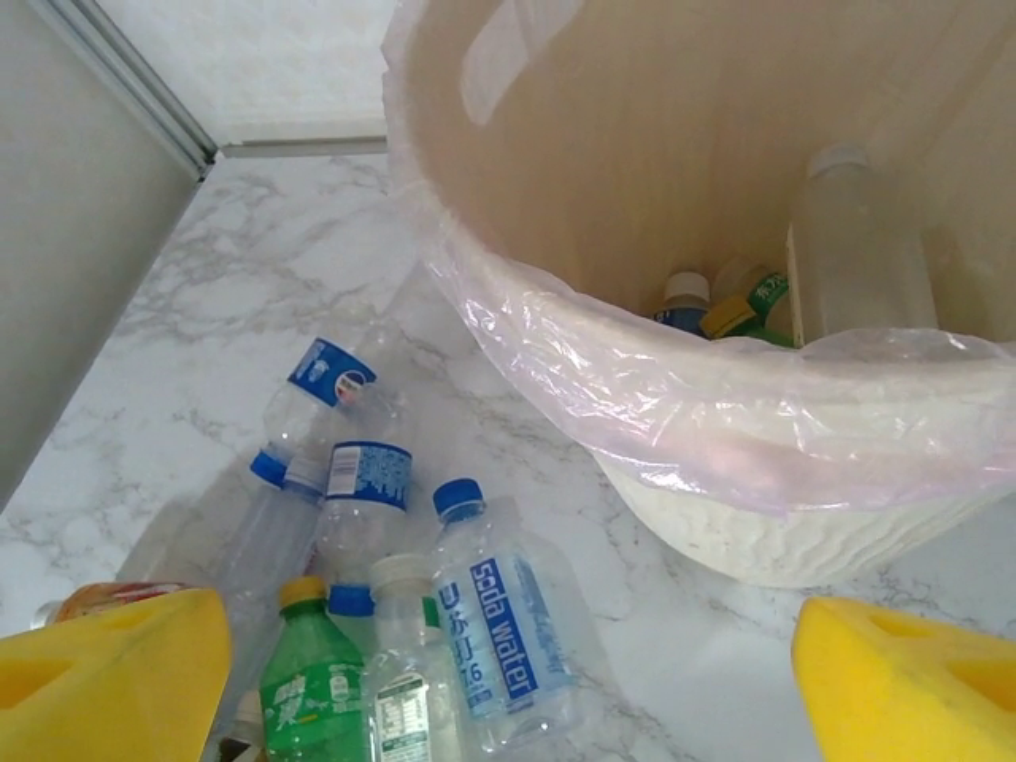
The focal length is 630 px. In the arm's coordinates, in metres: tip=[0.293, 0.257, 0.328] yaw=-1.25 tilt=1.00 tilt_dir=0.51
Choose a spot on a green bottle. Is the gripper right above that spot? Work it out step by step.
Green bottle: at (310, 691)
Spot straight below the gripper: (670, 729)
Error right in the picture ≈ -0.196 m
Error up in the picture ≈ 0.018 m
Picture right, in the arm's axes = (cos(yaw), sin(yaw)) = (cos(-1.25), sin(-1.25)) = (0.315, -0.949)
Picture up, in the arm's axes = (-sin(yaw), cos(yaw)) = (0.949, 0.315)
Move = error right × picture right + error up × picture up = -0.196 × (0.315, -0.949) + 0.018 × (0.949, 0.315) = (-0.045, 0.192) m
Goal = tip + move = (0.293, 0.257) + (-0.045, 0.192) = (0.248, 0.449) m
Length of the move = √((-0.045)² + 0.192²) = 0.197 m
Lined up (within 0.02 m)? 0.197 ≥ 0.02, so no
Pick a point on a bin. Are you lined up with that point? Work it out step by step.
Bin: at (715, 431)
Spot straight below the gripper: (670, 729)
Error right in the picture ≈ 0.034 m
Error up in the picture ≈ 0.040 m
Picture right, in the arm's axes = (cos(yaw), sin(yaw)) = (cos(-1.25), sin(-1.25)) = (0.315, -0.949)
Picture up, in the arm's axes = (-sin(yaw), cos(yaw)) = (0.949, 0.315)
Move = error right × picture right + error up × picture up = 0.034 × (0.315, -0.949) + 0.040 × (0.949, 0.315) = (0.049, -0.020) m
Goal = tip + move = (0.293, 0.257) + (0.049, -0.020) = (0.342, 0.237) m
Length of the move = √(0.049² + (-0.020)²) = 0.053 m
Lined up (within 0.02 m)? 0.053 ≥ 0.02, so no
